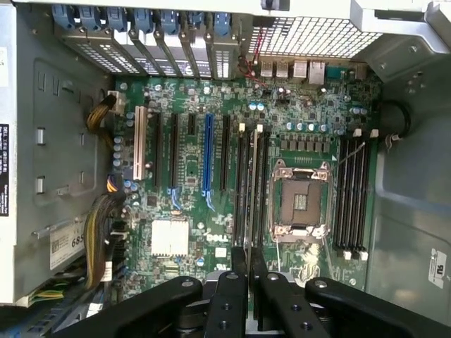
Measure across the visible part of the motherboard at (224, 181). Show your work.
Actual size ≈ 30.5 cm
Edge pixels: (123, 185), (374, 176)
Size in pixels = √((374 - 123)² + (185 - 176)²) = 251 px
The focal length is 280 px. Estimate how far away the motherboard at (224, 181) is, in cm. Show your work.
Depth = focal length × actual size / size in pixels = 280 × 30.5 / 251 = 34.0 cm
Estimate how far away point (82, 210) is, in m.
0.285
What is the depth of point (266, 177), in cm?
33.5
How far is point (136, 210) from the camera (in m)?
0.341
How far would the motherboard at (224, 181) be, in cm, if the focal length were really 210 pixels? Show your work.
Depth = focal length × actual size / size in pixels = 210 × 30.5 / 251 = 25.5 cm
